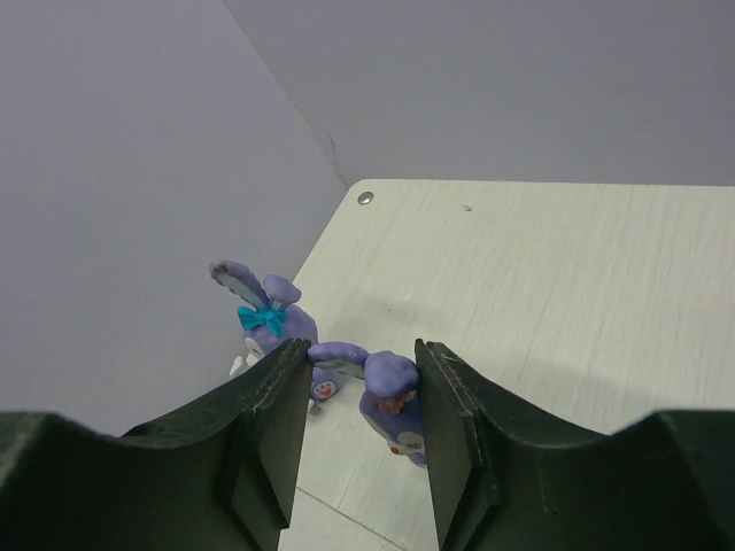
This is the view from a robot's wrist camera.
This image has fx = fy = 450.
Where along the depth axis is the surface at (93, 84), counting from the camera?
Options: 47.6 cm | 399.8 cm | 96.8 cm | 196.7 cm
47.6 cm
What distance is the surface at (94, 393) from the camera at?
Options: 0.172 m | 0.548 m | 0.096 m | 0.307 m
0.548 m
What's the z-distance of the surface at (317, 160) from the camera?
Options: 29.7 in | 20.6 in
29.7 in
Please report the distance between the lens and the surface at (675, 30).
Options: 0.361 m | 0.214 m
0.361 m
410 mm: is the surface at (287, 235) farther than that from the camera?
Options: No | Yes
Yes
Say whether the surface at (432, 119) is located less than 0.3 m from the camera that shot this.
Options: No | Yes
No
